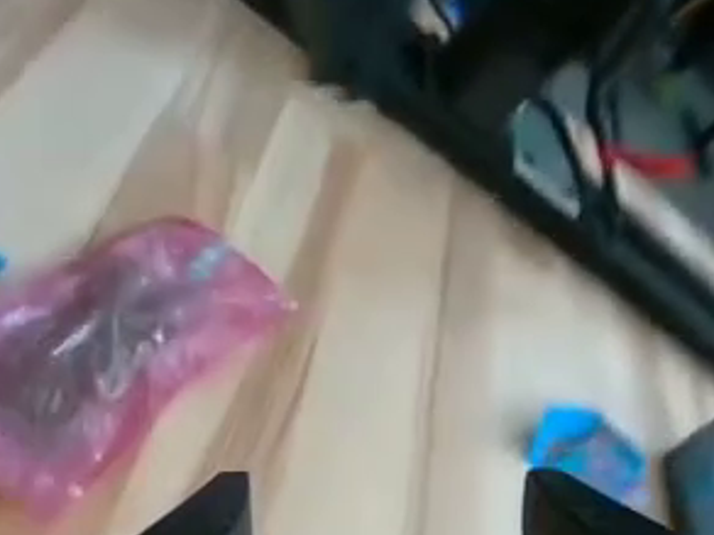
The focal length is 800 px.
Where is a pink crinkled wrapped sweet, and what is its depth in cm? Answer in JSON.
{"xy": [81, 350], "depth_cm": 22.6}
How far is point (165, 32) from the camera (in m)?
0.33
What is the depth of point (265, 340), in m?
0.28
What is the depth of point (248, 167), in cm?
31.9
